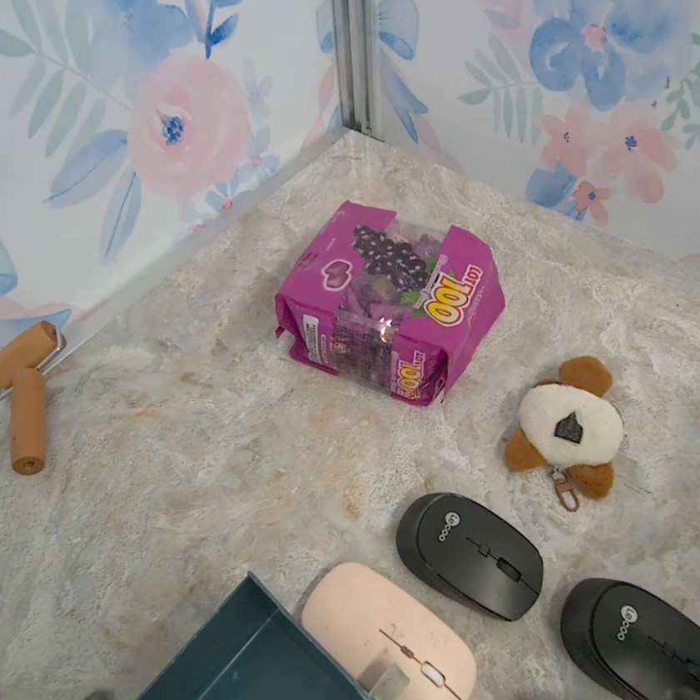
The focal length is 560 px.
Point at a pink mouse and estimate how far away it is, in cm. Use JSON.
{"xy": [369, 624], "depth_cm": 33.0}
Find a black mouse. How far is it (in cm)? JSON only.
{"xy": [636, 645], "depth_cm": 31.9}
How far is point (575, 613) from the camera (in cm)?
33.6
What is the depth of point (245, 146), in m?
0.607
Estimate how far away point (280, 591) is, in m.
0.365
